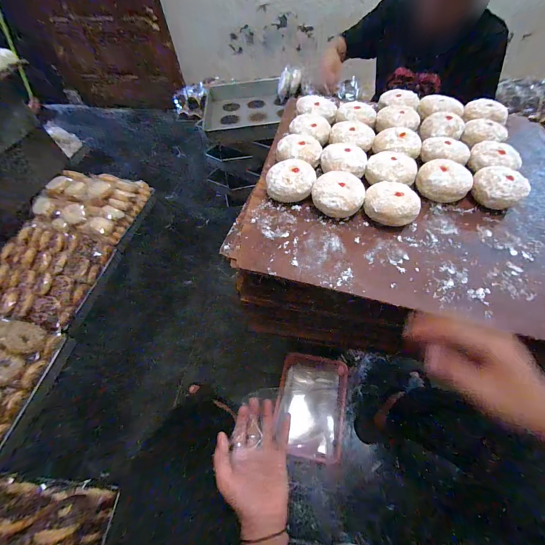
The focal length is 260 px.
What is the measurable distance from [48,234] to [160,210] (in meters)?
0.536

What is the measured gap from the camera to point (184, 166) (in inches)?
75.58

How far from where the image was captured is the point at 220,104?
3.928ft

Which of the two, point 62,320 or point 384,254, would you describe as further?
point 62,320

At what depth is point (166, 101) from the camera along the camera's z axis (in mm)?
1997

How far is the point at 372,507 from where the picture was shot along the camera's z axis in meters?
0.672

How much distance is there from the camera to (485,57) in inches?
34.00

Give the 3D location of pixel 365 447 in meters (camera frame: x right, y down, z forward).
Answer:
(0.276, 0.519, 0.751)

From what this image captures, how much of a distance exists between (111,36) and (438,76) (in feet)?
6.206

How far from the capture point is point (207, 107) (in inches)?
46.50

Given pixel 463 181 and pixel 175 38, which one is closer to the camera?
pixel 463 181

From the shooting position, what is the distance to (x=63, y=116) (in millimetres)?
1645

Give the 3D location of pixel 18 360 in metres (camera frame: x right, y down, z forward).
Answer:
(-0.826, 0.291, 0.895)

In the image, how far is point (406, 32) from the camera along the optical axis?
0.915 meters

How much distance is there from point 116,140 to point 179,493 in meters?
1.994

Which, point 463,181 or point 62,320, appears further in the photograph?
point 62,320

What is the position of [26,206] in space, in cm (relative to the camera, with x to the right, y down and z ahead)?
(-124.2, -32.7, 141.5)

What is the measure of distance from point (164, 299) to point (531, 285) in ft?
4.947

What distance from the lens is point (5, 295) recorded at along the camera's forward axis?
989 mm

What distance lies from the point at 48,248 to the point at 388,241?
4.195 ft

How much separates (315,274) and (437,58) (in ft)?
3.337

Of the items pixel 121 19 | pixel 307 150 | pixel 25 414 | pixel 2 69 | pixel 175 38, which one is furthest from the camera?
pixel 175 38

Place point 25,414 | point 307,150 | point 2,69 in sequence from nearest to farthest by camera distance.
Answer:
1. point 307,150
2. point 25,414
3. point 2,69
